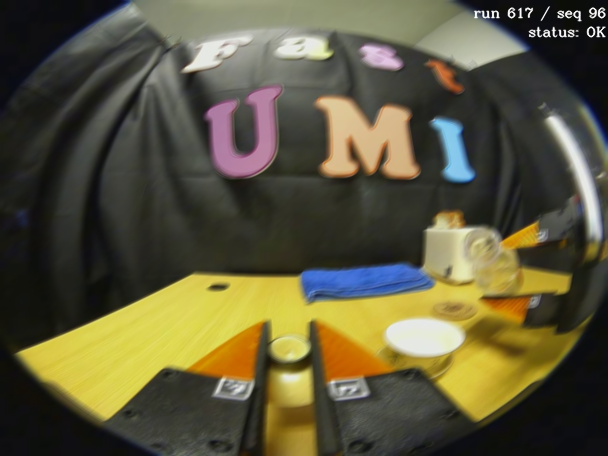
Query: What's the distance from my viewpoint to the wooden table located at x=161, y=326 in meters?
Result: It's 0.250 m away.
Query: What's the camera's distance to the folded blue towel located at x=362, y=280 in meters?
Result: Around 0.508 m.
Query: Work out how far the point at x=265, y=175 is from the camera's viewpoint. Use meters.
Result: Around 0.622 m.
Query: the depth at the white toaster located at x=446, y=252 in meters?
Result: I'd estimate 0.476 m.
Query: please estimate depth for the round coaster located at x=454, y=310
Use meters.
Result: Close to 0.286 m.
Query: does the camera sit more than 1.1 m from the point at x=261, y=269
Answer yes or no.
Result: No.
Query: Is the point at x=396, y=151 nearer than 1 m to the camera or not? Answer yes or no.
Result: Yes.
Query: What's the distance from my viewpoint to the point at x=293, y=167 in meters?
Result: Close to 0.622 m.
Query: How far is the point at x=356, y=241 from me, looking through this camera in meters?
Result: About 0.642 m from the camera.
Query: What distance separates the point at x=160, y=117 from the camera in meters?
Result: Its depth is about 0.537 m.
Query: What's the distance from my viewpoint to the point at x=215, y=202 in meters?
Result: Roughly 0.625 m from the viewpoint.
